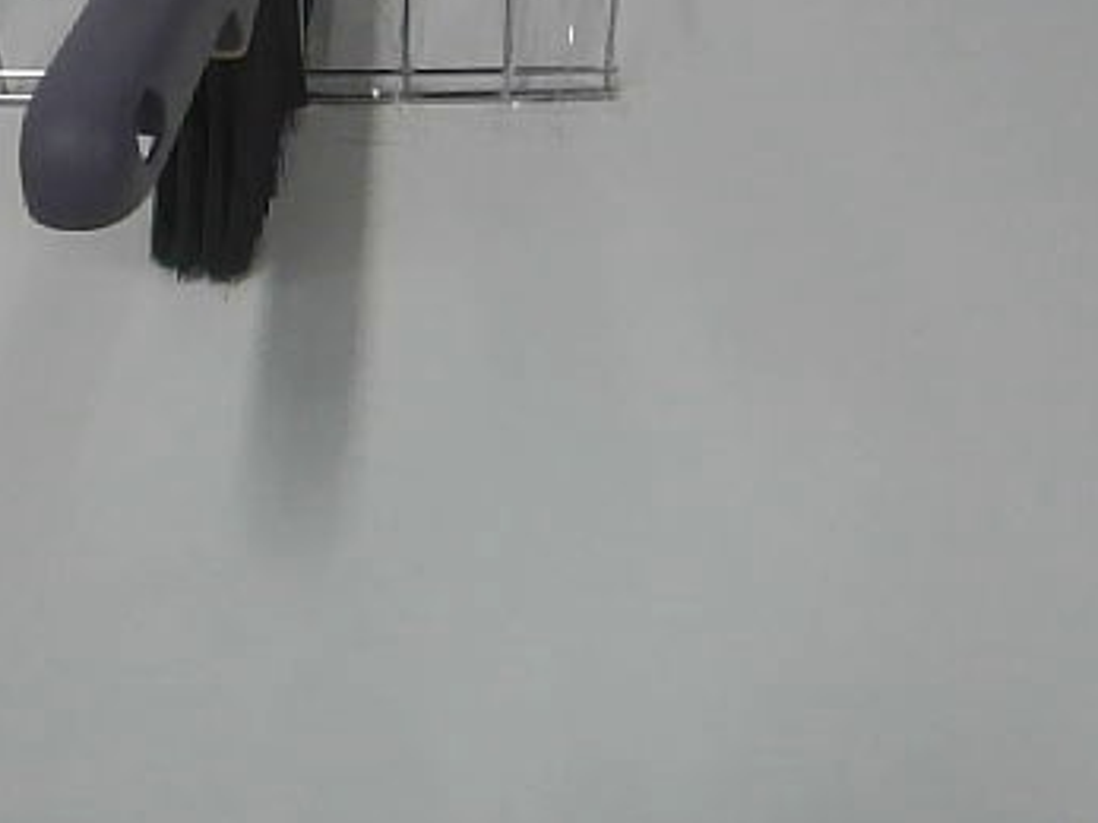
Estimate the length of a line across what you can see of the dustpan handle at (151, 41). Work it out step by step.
Actual size ≈ 3.0 cm
Endpoints: (90, 4), (201, 71)
Size in pixels = √((201 - 90)² + (71 - 4)²) = 130 px
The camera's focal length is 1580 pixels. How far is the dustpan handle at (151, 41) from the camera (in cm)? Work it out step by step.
Depth = focal length × actual size / size in pixels = 1580 × 3.0 / 130 = 36.5 cm
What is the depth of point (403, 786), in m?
0.398
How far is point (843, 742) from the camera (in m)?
0.403
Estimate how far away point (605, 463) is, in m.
0.465
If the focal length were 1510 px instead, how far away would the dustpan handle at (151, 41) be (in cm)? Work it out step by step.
Depth = focal length × actual size / size in pixels = 1510 × 3.0 / 130 = 34.8 cm
